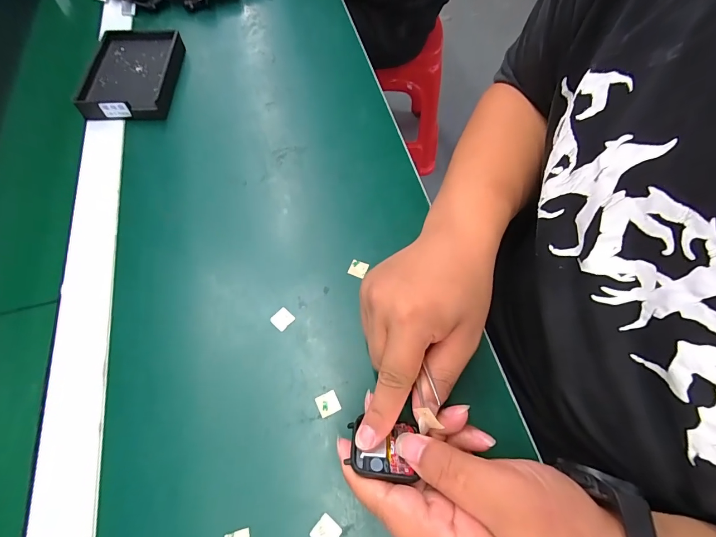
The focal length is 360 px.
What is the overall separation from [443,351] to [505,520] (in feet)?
0.290

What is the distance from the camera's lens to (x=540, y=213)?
0.921 feet

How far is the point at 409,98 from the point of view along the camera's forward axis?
4.702 feet

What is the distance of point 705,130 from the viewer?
0.178 meters

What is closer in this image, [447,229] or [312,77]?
[447,229]

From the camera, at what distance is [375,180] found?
38.1 cm

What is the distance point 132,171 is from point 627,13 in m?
0.426

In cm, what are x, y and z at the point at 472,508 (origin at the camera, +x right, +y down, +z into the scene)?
(5.7, 12.0, 18.0)

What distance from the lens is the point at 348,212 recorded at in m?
0.360

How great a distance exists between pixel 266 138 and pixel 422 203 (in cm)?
18.8

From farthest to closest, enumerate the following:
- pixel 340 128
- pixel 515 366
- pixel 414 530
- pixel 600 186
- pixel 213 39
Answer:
pixel 213 39, pixel 340 128, pixel 515 366, pixel 600 186, pixel 414 530

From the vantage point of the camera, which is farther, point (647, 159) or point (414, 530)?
point (647, 159)

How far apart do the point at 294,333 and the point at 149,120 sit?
0.310 meters

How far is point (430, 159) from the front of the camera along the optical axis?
1.291m

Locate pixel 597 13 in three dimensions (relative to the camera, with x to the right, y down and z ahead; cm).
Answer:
(14.7, -15.7, 22.1)

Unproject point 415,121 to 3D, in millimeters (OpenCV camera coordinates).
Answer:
(233, -591, 1447)

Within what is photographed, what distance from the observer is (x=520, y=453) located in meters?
0.248

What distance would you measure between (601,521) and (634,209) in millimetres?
173

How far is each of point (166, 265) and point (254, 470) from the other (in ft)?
0.624

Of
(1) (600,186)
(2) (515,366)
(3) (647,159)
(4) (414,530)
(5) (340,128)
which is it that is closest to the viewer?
(4) (414,530)

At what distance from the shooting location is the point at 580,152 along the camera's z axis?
241 millimetres

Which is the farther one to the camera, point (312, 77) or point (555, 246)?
point (312, 77)

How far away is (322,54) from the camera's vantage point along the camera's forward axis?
1.572ft
